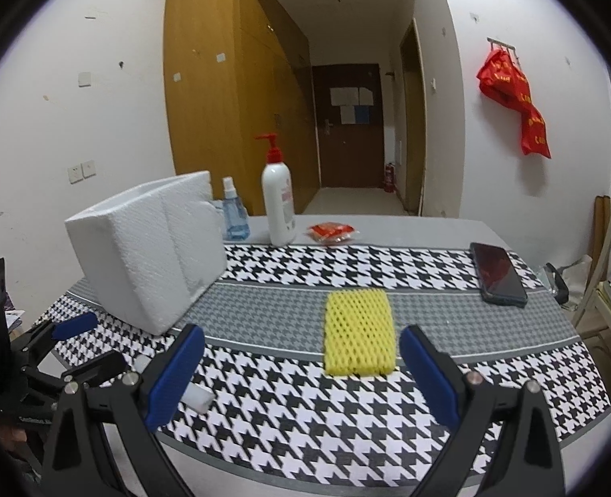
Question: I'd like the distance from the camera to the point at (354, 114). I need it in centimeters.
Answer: approximately 329.6 cm

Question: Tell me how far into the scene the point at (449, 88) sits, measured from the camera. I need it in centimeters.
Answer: approximately 102.5 cm

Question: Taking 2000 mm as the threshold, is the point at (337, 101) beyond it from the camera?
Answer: yes

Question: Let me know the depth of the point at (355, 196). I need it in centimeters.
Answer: approximately 338.9 cm

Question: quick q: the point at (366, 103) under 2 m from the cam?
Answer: no

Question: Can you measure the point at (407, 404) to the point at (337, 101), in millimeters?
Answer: approximately 3929 mm

